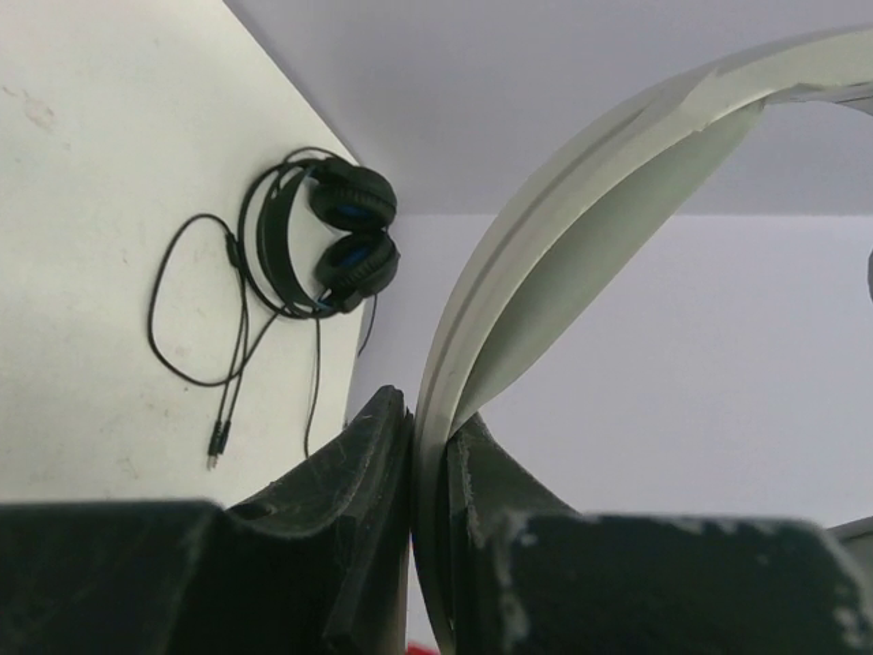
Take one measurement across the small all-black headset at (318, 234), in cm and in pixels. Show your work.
Physical size ≈ 18.5 cm
Edges: (307, 317), (330, 153)
Size in pixels = √((330 − 307)² + (317 − 153)²) = 166 px
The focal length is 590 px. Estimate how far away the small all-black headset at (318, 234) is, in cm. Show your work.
Depth = focal length × physical size ÷ size in pixels = 590 × 18.5 ÷ 166 = 65.8 cm
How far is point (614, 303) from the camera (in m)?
0.831
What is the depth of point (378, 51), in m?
0.610
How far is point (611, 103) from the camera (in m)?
0.628
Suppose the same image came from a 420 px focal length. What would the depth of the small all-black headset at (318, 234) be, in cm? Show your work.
Depth = focal length × physical size ÷ size in pixels = 420 × 18.5 ÷ 166 = 46.8 cm
